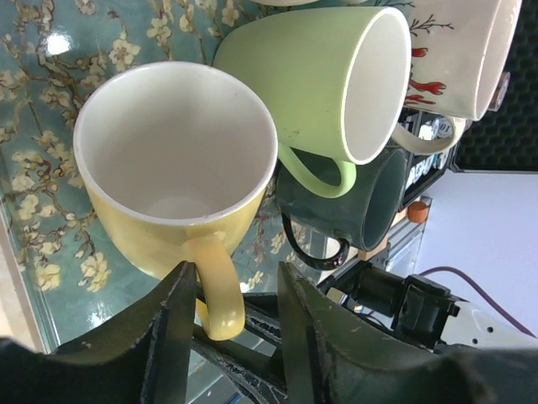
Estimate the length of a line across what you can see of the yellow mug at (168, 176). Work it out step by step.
Physical size ≈ 9.1 cm
Endpoints: (149, 274), (191, 63)
Apparent size = √((191 − 149)² + (274 − 63)²) = 215 px
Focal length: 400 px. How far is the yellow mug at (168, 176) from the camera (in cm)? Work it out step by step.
Depth = focal length × physical size / apparent size = 400 × 9.1 / 215 = 16.9 cm
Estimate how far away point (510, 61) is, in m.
0.568
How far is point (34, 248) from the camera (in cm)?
20.7
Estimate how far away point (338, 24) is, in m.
0.195
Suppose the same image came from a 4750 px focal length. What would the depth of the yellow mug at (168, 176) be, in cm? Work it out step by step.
Depth = focal length × physical size / apparent size = 4750 × 9.1 / 215 = 201.0 cm
